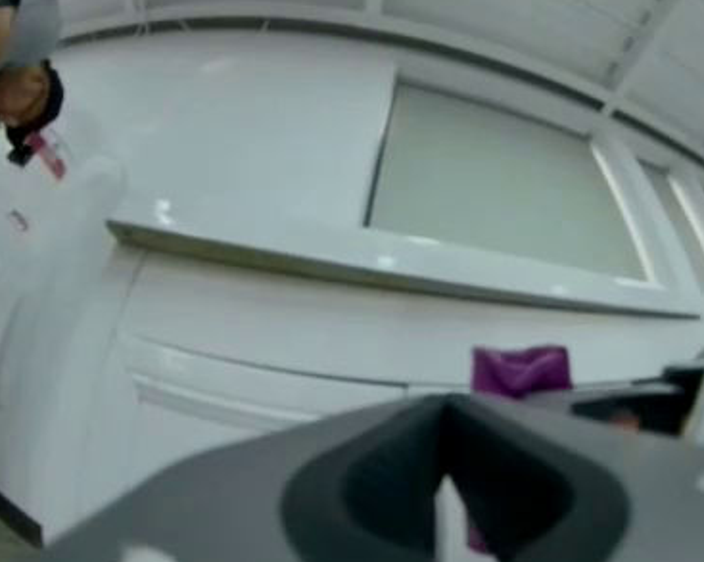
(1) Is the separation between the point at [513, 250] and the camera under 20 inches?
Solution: No.
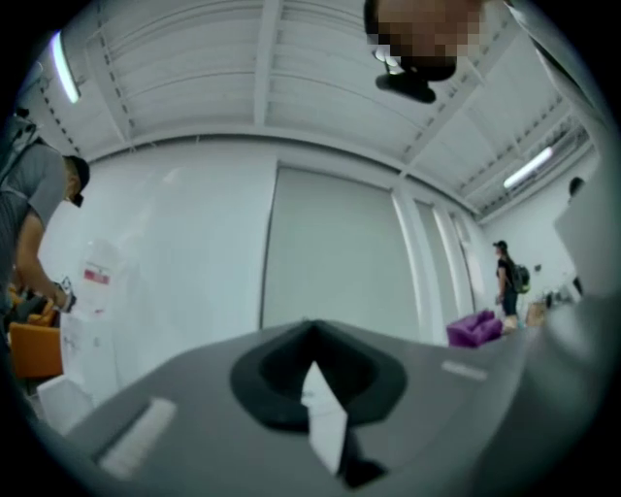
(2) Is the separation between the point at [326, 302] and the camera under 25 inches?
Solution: No.
